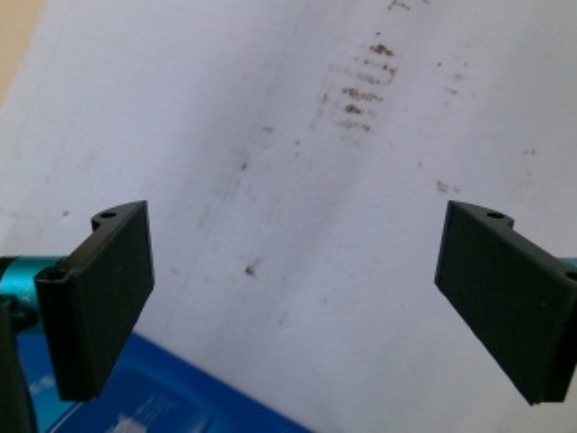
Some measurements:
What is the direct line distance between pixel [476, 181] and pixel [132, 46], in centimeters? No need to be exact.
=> ~27 centimeters
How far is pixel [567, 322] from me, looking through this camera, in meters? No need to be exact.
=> 0.07 meters from the camera.
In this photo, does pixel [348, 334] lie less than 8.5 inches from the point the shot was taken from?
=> No.
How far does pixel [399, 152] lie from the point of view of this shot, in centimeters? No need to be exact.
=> Roughly 27 centimeters from the viewpoint.
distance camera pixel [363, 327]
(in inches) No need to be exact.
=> I'd say 11 inches.
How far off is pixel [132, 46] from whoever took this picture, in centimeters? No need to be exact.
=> The depth is 29 centimeters.
